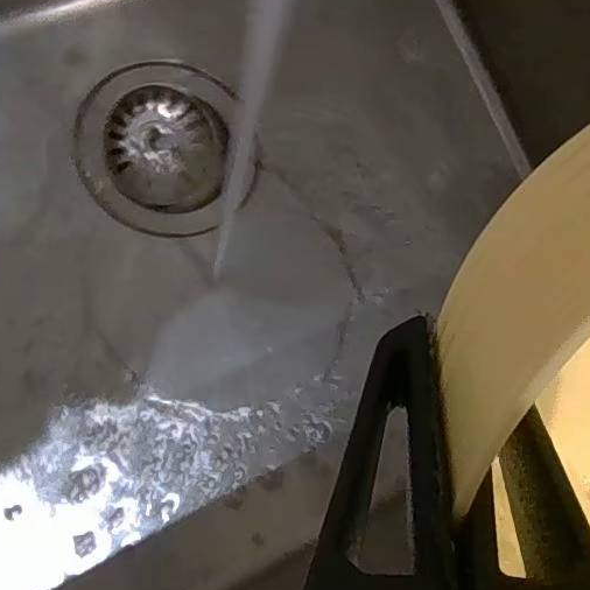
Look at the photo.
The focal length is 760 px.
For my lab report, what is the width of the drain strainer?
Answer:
About 9.6 centimeters.
